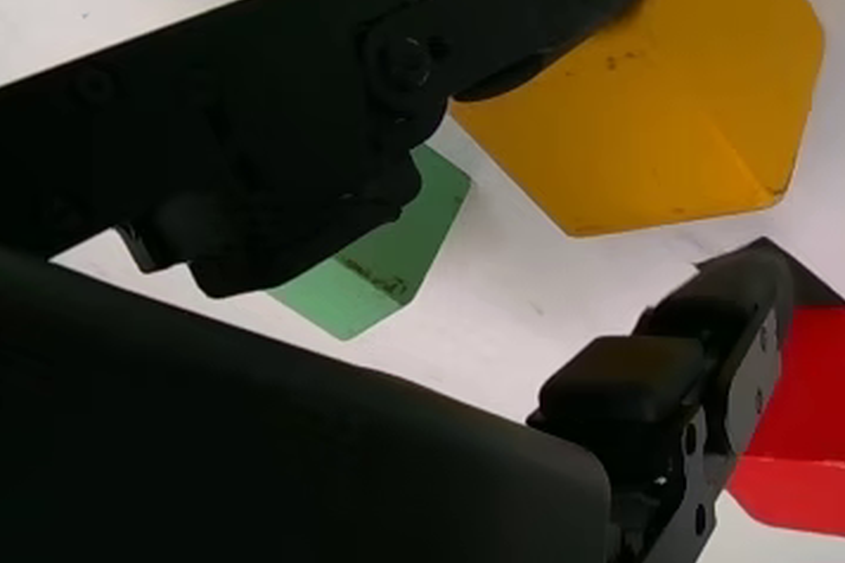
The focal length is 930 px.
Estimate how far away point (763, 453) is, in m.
0.242
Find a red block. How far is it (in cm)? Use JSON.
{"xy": [839, 424], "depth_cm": 23.5}
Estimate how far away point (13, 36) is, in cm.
31.8
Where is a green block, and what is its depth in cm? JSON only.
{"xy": [372, 268], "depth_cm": 25.0}
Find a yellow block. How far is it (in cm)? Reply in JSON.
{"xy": [666, 95], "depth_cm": 14.6}
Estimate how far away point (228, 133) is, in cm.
8.5
